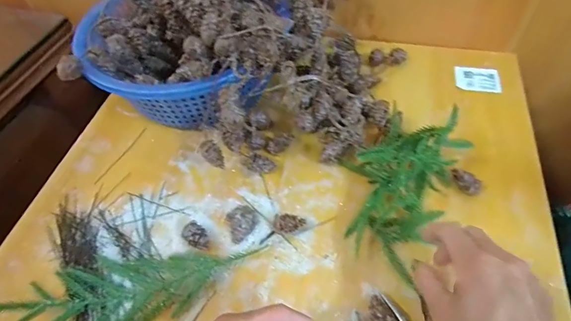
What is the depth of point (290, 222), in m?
0.381
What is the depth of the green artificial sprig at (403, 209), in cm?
38.3
